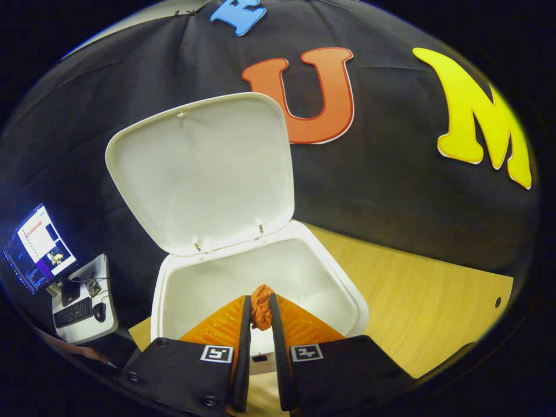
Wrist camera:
depth check: pixel x=159, y=251 vs the open bin at x=347, y=289, which is farther pixel x=159, y=251
How far away does the crumpled paper at x=260, y=306 sit from the point where this was shot? Use mm. 118 mm
What's the depth to pixel x=205, y=256? Use mm. 217 mm
Looking at this photo, what's the depth of pixel x=124, y=310? Use mm. 611 mm
How far from the camera would you say pixel x=171, y=187 is? Use mm. 172 mm
